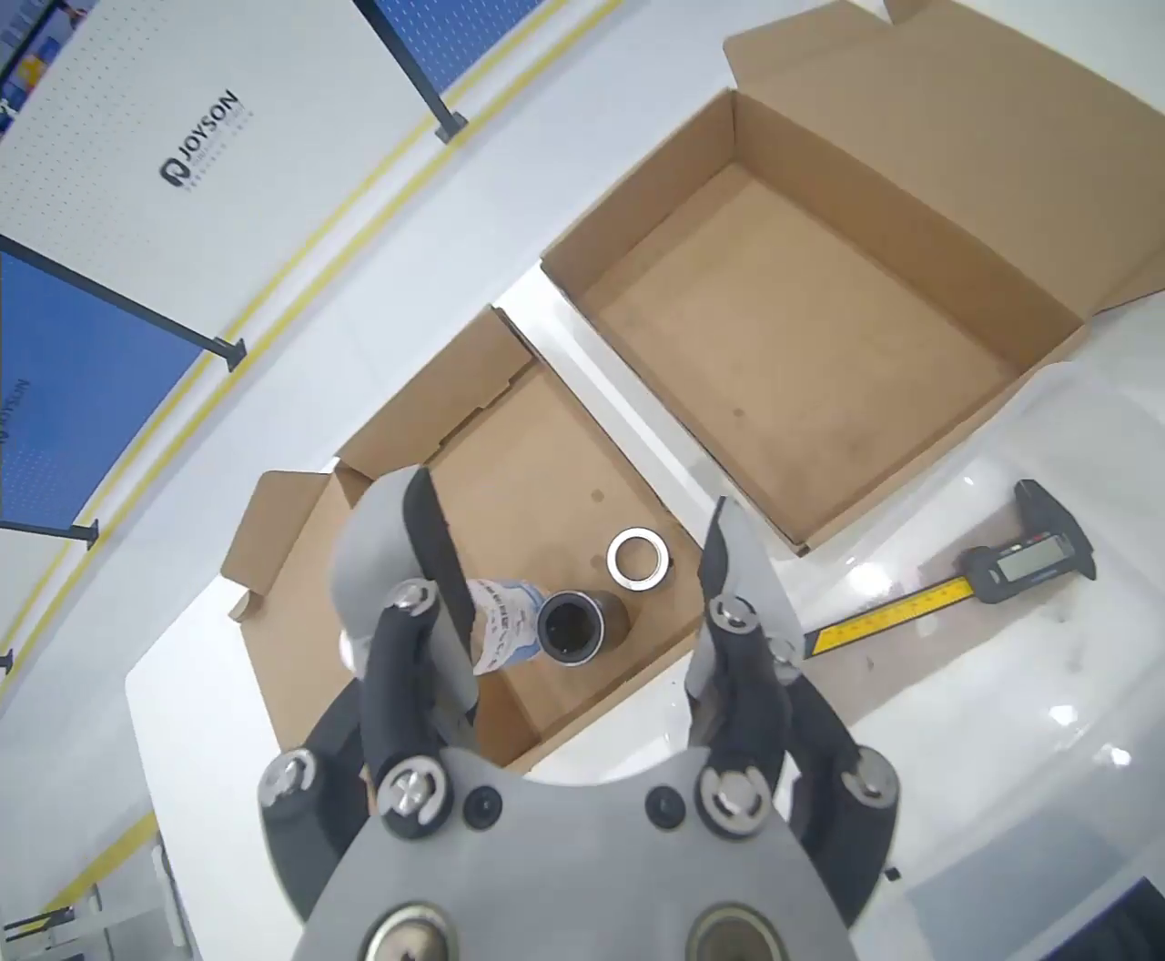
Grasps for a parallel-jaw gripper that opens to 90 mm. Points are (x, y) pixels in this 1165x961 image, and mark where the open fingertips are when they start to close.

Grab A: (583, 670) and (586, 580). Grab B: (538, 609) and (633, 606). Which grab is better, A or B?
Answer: A

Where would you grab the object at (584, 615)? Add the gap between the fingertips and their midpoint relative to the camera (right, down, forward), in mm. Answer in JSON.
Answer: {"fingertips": [[582, 582], [586, 666]], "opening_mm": 60, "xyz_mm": [8, 91, 322]}

